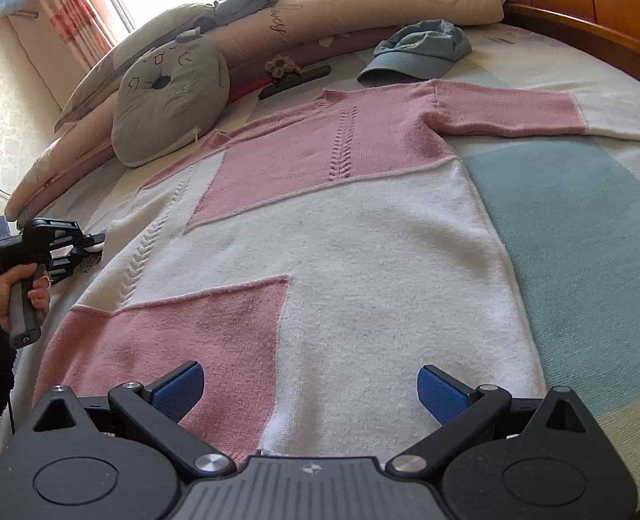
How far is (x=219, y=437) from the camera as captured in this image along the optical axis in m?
0.165

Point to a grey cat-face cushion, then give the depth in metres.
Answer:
(171,101), 0.593 metres

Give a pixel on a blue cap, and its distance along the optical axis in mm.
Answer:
(418,48), 460 mm

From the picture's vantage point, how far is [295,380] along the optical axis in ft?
0.577

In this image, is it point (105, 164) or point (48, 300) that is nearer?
point (48, 300)

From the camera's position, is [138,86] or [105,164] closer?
[138,86]

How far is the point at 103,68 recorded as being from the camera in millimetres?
759

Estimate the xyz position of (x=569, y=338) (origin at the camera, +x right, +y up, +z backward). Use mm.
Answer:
(134, -38, -139)

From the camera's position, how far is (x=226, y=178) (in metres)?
0.393

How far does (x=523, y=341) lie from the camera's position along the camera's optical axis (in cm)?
14.4

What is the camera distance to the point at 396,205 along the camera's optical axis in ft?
0.816

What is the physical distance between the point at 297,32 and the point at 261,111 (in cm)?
29.4

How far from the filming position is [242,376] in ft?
0.626

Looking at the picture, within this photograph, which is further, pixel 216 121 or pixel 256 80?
pixel 256 80

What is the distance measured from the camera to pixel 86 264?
41.3 centimetres

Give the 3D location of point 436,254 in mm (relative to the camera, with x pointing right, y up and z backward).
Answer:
(74, 4, -206)

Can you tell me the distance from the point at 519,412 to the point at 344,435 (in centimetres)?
9.5

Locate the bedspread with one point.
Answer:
(583, 231)

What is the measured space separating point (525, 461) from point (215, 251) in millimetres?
282

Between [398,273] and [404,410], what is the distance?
8.8 cm
